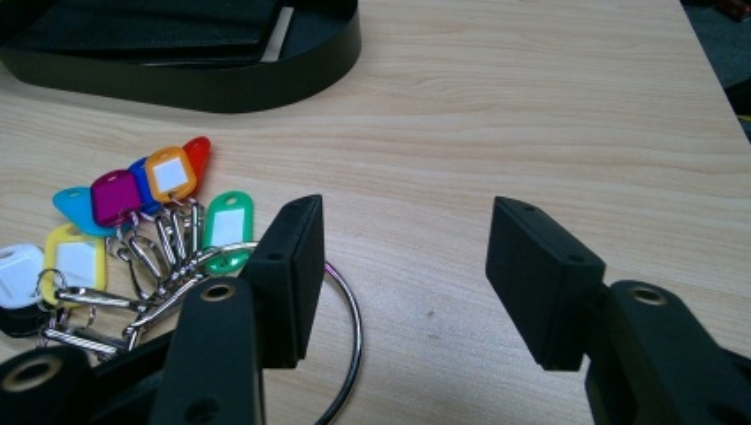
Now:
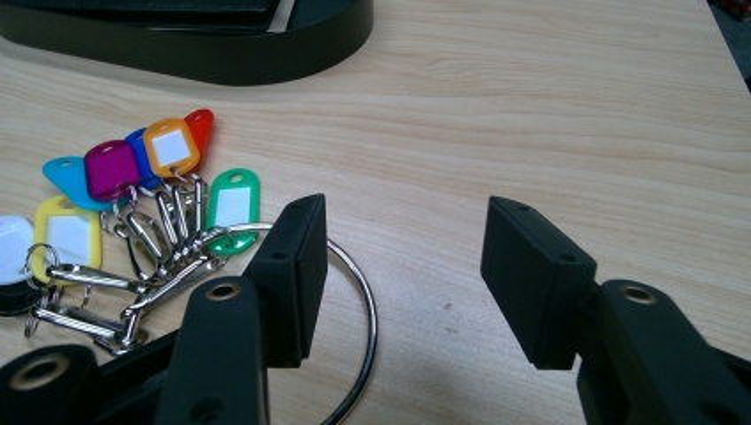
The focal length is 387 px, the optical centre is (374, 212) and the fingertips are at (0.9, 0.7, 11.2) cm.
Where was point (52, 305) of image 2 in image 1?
[59, 325]
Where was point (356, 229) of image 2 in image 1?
[344, 244]
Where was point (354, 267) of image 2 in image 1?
[340, 279]
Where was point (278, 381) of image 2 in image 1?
[270, 390]
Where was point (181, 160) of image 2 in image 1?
[179, 185]
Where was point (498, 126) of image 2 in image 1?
[480, 140]
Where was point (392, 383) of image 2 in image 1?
[376, 389]
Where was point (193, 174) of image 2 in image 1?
[191, 198]
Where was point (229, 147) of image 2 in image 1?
[224, 172]
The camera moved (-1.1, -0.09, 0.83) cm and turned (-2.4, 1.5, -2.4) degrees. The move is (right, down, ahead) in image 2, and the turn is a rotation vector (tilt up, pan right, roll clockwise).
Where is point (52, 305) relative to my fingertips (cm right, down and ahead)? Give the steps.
Match in image 1: (59, 325)
Lens distortion: small, but the shift is too small to rely on once the turn is undone
Depth ≈ 13.6 cm
Right of the camera ≈ -11.5 cm
Down from the camera ≈ 3.3 cm
Offset = (right, down, depth) - fingertips = (-11.5, 3.3, 13.6) - (0.9, 0.7, 11.2) = (-12.4, 2.6, 2.4) cm
Between the fingers? no
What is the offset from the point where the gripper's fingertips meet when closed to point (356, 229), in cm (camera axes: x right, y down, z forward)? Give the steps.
Match in image 1: (344, 244)
Lens distortion: small
With the camera's turn undone = (344, 244) rotated by (2.4, -1.5, 2.4) degrees = (333, 226)
Disparity in x = 333 - 356 = -23 px
Pixels from centre = 333 - 374 = -41 px
Depth = (focal length * move right - pixels from centre * move ahead) / disparity = (387 * (-1.1) - (-41) * 0.83) / (-23) = (-425.7 - (-34.03)) / (-23) = -391.67 / (-23) = 17.0 cm
Right of the camera = (x - centre x) * depth / focal length = (356 - 374) * 17.0 / 387 = -0.8 cm
Down from the camera = (y - centre y) * depth / focal length = (229 - 212) * 17.0 / 387 = 0.7 cm
Offset = (right, down, depth) - fingertips = (-0.8, 0.7, 17.0) - (0.9, 0.7, 11.2) = (-1.7, 0.0, 5.8) cm
Between the fingers? no
